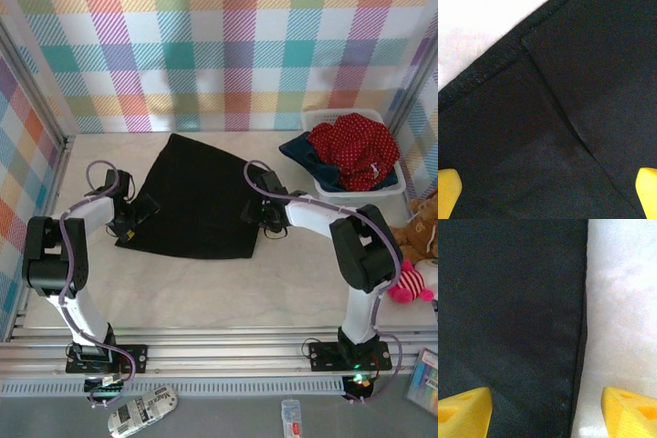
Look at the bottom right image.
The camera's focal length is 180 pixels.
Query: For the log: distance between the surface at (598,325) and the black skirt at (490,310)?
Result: Around 2.8 in.
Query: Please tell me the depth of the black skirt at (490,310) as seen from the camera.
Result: Around 4.7 in.
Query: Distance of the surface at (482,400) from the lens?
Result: Around 3.2 in.
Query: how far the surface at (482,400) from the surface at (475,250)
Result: Around 3.8 in.
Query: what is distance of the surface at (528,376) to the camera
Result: Around 4.4 in.
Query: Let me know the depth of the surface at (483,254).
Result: Around 4.6 in.
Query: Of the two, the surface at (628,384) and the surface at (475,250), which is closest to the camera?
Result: The surface at (628,384).
